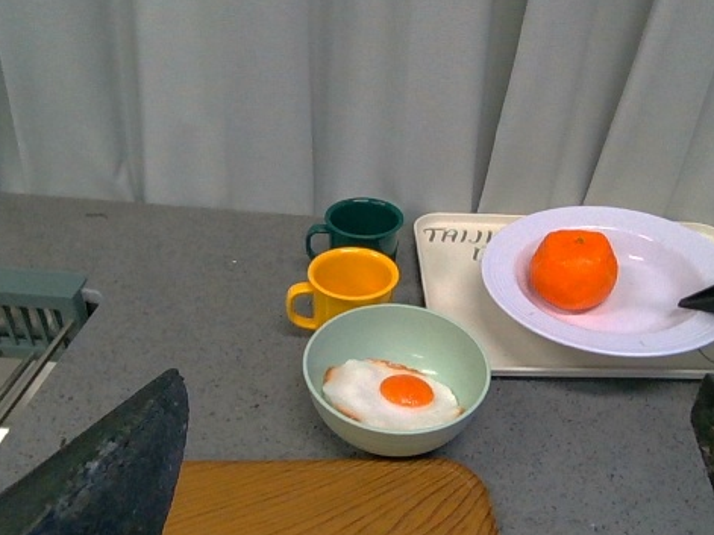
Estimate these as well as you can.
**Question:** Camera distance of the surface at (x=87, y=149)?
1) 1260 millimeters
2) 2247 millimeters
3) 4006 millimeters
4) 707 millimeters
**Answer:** 4) 707 millimeters

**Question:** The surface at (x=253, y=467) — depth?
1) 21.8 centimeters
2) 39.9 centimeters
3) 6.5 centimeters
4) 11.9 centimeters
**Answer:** 2) 39.9 centimeters

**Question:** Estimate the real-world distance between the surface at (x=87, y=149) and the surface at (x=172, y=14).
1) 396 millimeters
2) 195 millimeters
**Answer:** 2) 195 millimeters

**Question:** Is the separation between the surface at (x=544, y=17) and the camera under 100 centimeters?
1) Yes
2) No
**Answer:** 1) Yes

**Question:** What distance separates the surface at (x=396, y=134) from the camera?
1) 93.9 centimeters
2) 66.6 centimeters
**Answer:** 2) 66.6 centimeters

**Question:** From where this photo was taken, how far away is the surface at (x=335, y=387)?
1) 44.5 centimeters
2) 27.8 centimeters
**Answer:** 1) 44.5 centimeters

